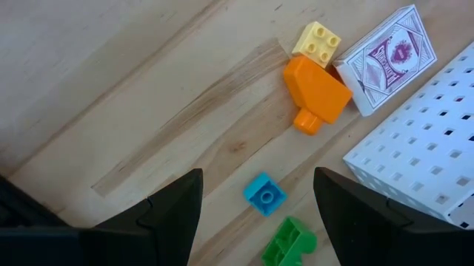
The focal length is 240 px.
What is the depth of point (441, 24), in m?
0.261
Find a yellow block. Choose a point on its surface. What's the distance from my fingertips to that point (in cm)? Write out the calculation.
Where the fingertips would meet: at (261, 177), depth ≈ 11.0 cm
Yellow block: at (318, 43), depth ≈ 22.3 cm
Ahead = object depth − fingertip depth = 22.3 − 11.0 = 11.3 cm
Right of the fingertips ≈ 6.4 cm
Down from the fingertips ≈ -10.5 cm
Total distance = √(ahead² + right² + down²) = √(11.3² + 6.4² + (-10.5)²) = 16.7 cm
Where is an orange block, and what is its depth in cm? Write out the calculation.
Location: (321, 96)
Edge pixels: (284, 79), (336, 118)
Size in pixels = √((336 − 284)² + (118 − 79)²) = 65 px
Actual size ≈ 6.3 cm
Depth = focal length × actual size ÷ size in pixels = 240 × 6.3 ÷ 65 = 23.3 cm
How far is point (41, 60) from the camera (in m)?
0.204
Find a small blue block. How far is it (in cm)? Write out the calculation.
Location: (264, 194)
Edge pixels: (252, 182), (277, 207)
Size in pixels = √((277 − 252)² + (207 − 182)²) = 35 px
Actual size ≈ 3.7 cm
Depth = focal length × actual size ÷ size in pixels = 240 × 3.7 ÷ 35 = 25.4 cm
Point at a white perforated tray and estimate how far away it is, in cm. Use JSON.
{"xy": [410, 161], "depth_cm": 21.2}
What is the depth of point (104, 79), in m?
0.216
